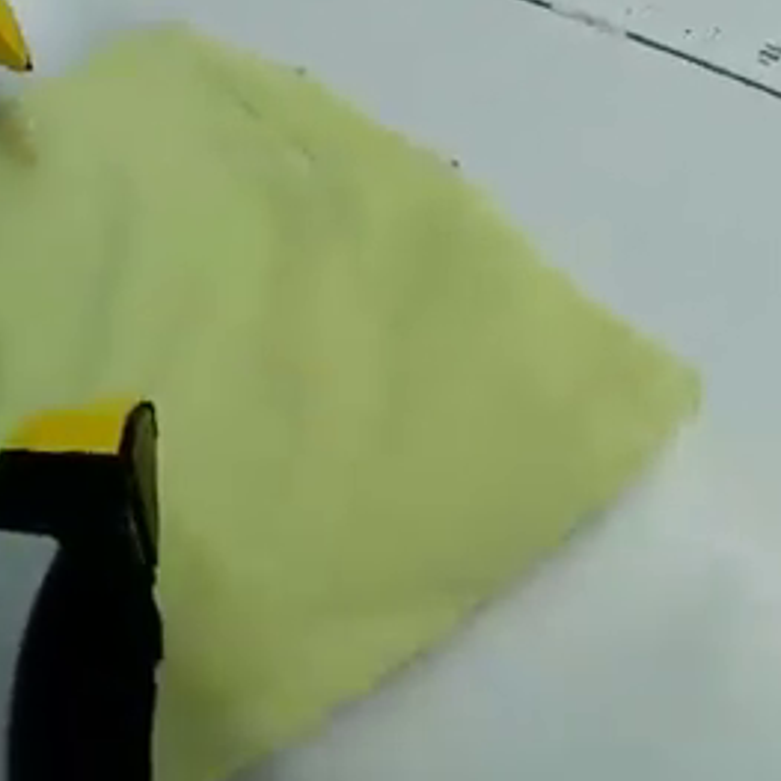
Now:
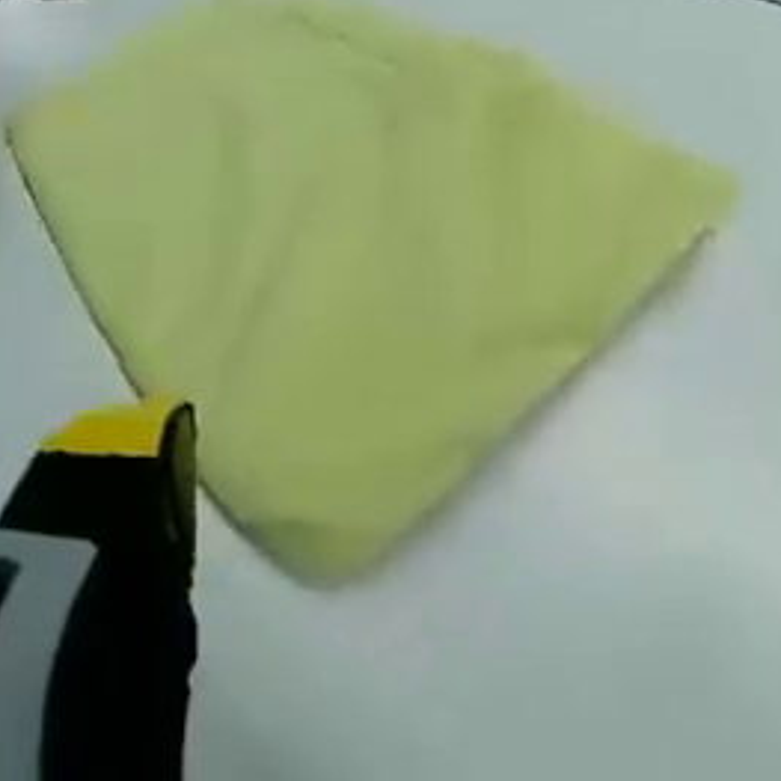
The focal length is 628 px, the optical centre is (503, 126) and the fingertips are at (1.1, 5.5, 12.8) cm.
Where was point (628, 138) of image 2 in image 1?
[576, 305]
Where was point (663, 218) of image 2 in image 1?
[612, 416]
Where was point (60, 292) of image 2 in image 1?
out of view
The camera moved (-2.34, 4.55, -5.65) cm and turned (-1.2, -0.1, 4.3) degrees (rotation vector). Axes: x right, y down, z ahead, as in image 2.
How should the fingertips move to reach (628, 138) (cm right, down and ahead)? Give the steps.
In image 1: (576, 305)
Lens distortion: small
With the camera's turn undone = (576, 305) rotated by (1.2, 0.1, -4.3) degrees = (589, 285)
Parallax in y = 285 - 138 = 147 px
Pixels from centre = 285 - 126 = 159 px
Depth = (focal length * move down - pixels from centre * move ahead) / parallax = (628 * 4.55 - 159 * (-5.65)) / 147 = (2857.4 - (-898.35)) / 147 = 3755.75 / 147 = 25.5 cm
Right of the camera = (x - centre x) * depth / focal length = (628 - 503) * 25.5 / 628 = 5.1 cm
Down from the camera = (y - centre y) * depth / focal length = (138 - 126) * 25.5 / 628 = 0.5 cm
Offset = (right, down, depth) - fingertips = (5.1, 0.5, 25.5) - (1.1, 5.5, 12.8) = (4.0, -5.0, 12.7) cm
If I closed now, would that point be between the fingertips? no
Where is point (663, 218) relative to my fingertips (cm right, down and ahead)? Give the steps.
In image 1: (612, 416)
Lens distortion: too large to triangulate
Estimated depth ~ 21.9 cm
Right of the camera ~ 5.8 cm
Down from the camera ~ 3.3 cm
Offset = (right, down, depth) - fingertips = (5.8, 3.3, 21.9) - (1.1, 5.5, 12.8) = (4.7, -2.2, 9.1) cm
If I closed now, would that point be between the fingertips? no
